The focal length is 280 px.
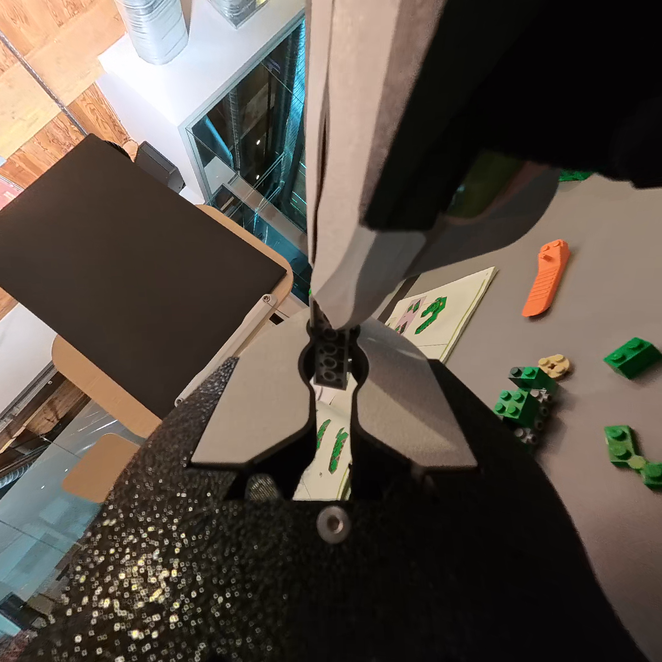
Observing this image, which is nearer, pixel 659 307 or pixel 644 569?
pixel 644 569

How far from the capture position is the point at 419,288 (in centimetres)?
42.0

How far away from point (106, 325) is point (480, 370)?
500 mm

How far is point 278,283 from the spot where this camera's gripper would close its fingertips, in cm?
32.2

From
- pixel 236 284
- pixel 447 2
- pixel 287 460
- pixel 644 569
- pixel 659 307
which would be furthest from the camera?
pixel 236 284

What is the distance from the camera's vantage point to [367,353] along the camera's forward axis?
97mm

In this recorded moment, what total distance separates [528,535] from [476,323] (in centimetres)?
22.4

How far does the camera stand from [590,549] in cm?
10.3

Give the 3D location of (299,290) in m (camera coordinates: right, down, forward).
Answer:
(-0.473, -0.614, 4.209)

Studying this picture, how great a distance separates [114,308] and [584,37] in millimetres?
533

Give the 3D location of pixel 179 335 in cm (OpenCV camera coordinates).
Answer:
(-22.8, 0.7, 41.9)

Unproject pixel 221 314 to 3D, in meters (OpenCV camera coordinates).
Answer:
(-0.169, -0.025, 0.427)

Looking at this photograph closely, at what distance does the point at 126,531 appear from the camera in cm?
5.2

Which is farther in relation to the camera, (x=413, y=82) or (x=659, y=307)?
(x=659, y=307)

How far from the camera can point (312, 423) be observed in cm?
7.3

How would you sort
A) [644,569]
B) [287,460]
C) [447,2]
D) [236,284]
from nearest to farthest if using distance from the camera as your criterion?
[447,2] < [287,460] < [644,569] < [236,284]

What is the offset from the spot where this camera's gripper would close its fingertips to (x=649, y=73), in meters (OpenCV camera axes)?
(0.042, -0.025, -0.107)

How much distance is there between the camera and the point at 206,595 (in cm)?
4.1

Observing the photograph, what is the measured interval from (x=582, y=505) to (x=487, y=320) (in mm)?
153

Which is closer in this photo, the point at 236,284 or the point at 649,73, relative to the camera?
the point at 649,73

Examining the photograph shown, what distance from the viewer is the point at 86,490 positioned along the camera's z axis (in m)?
1.497

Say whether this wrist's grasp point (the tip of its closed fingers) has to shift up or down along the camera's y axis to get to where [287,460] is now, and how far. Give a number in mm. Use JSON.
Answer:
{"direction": "down", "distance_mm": 41}

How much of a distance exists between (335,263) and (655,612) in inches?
5.54

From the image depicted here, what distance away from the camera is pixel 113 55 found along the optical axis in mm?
2250

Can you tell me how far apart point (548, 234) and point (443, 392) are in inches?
10.10

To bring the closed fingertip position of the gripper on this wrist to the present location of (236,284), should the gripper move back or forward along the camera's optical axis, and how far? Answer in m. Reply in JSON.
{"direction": "forward", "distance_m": 0.294}

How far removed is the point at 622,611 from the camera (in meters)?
0.089
